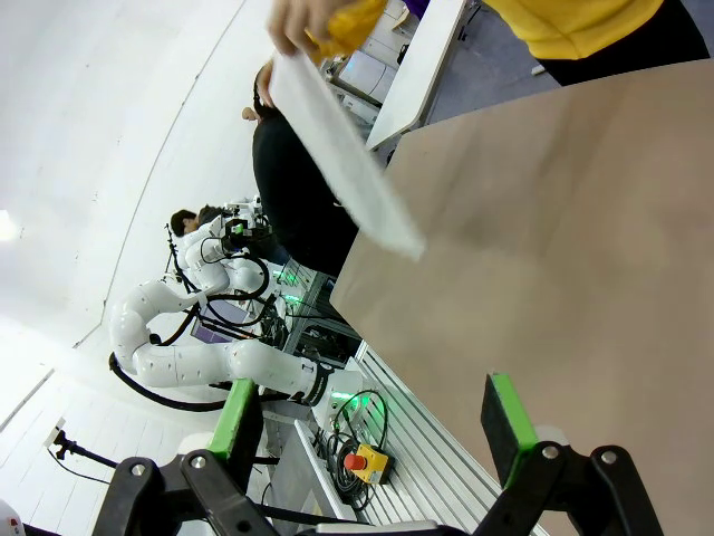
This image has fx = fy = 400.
Q1. Range to the point at (38, 248)?
A1. 13.2 ft

Q2. Find the depth of the point at (204, 163).
A2. 15.9 ft

Q3. Which is closer to the camera if you compare the point at (550, 360) and the point at (587, 402)?
A3. The point at (587, 402)

Q4. Estimate depth: the point at (81, 363).
A4. 11.8 ft

Q5. Which one is closer up, the point at (134, 493) or the point at (25, 191)?
A5. The point at (134, 493)

